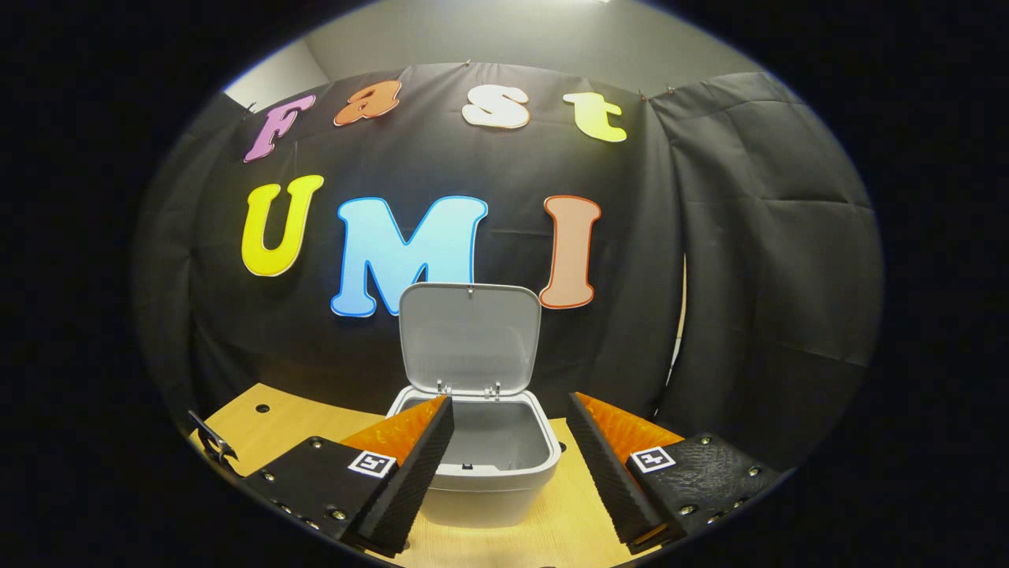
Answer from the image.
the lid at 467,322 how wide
19.1cm
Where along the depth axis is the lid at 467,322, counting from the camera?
32.7cm
